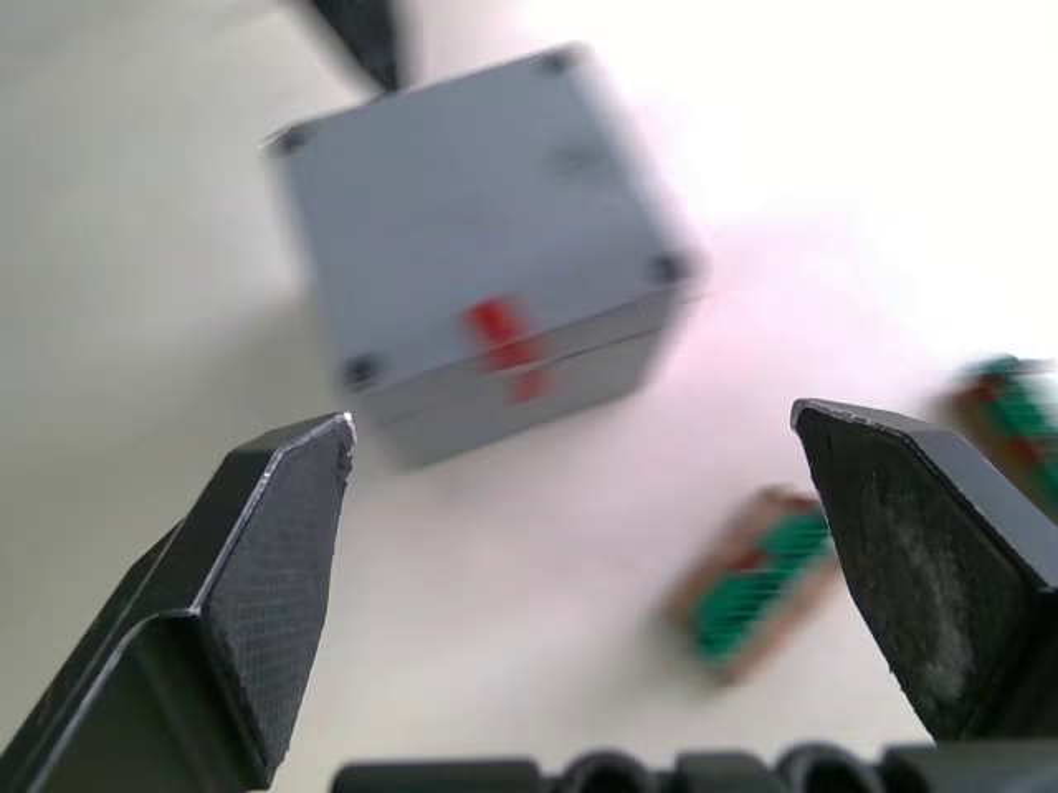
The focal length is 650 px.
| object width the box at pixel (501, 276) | 68mm |
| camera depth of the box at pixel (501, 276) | 126mm |
